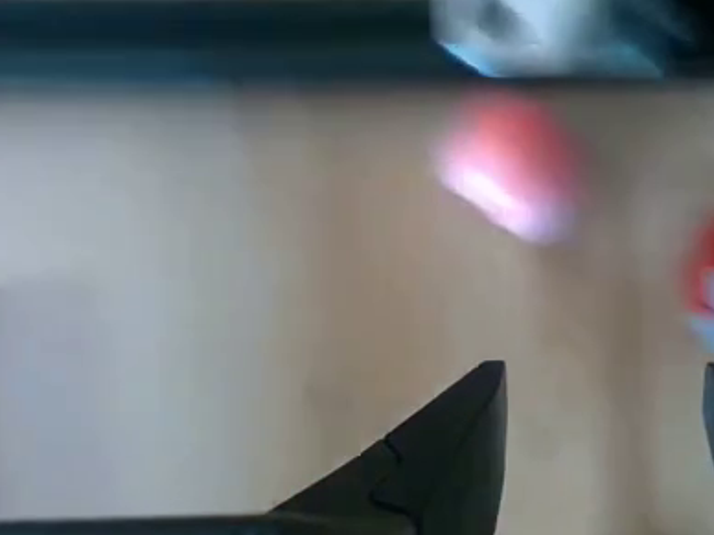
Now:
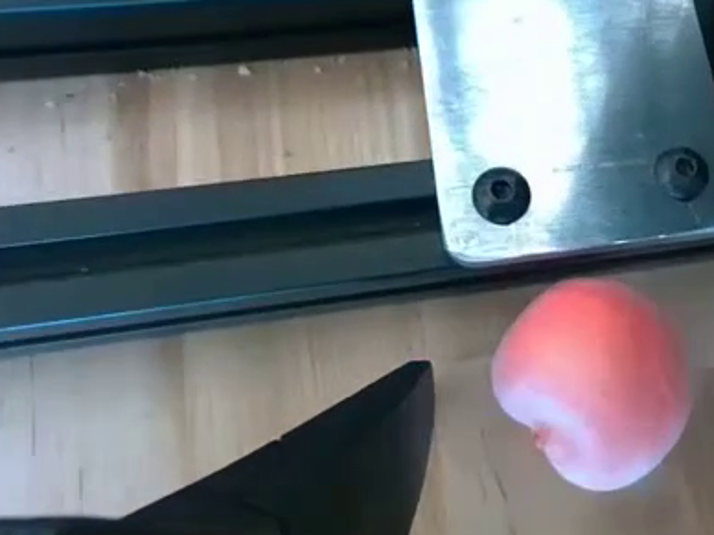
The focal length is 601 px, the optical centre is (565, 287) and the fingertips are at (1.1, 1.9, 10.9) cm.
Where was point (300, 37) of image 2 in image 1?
out of view
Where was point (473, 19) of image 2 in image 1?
out of view
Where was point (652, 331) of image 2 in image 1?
[581, 147]
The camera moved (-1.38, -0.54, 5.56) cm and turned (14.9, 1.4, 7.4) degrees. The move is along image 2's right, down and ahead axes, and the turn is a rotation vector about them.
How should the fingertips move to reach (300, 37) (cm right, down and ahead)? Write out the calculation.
Match in image 1: out of view, so can't triangulate
Depth ≈ 12.2 cm
Right of the camera = (x - centre x) * depth / focal length = (300 - 565) * 12.2 / 601 = -5.4 cm
Down from the camera = (y - centre y) * depth / focal length = (37 - 287) * 12.2 / 601 = -5.1 cm
From the fingertips = (right, down, depth) - fingertips = (-5.4, -5.1, 12.2) - (1.1, 1.9, 10.9) = (-6.5, -7.0, 1.3) cm
Between the fingers? no
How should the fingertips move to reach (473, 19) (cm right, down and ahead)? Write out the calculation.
Match in image 1: out of view, so can't triangulate
Depth ≈ 10.4 cm
Right of the camera = (x - centre x) * depth / focal length = (473 - 565) * 10.4 / 601 = -1.6 cm
Down from the camera = (y - centre y) * depth / focal length = (19 - 287) * 10.4 / 601 = -4.6 cm
From the fingertips = (right, down, depth) - fingertips = (-1.6, -4.6, 10.4) - (1.1, 1.9, 10.9) = (-2.7, -6.5, -0.5) cm
Between the fingers? no
